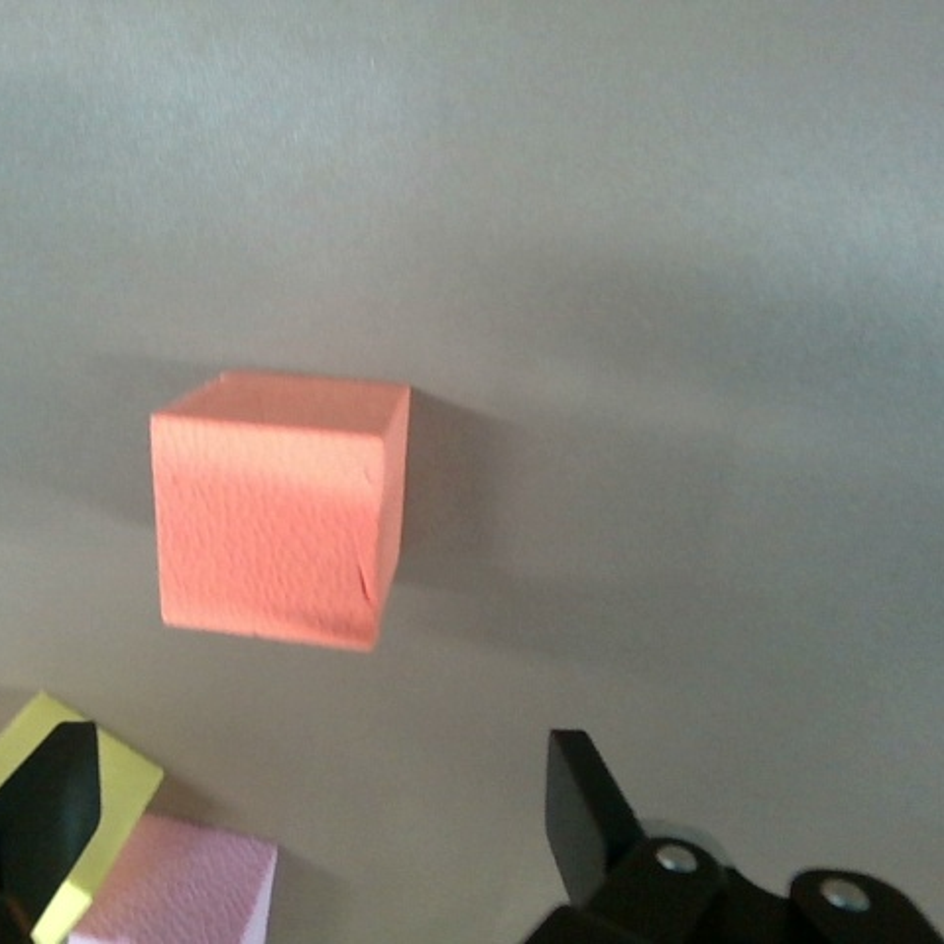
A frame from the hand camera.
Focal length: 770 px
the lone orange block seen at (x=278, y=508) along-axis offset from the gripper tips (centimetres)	3
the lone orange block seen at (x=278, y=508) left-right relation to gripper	left
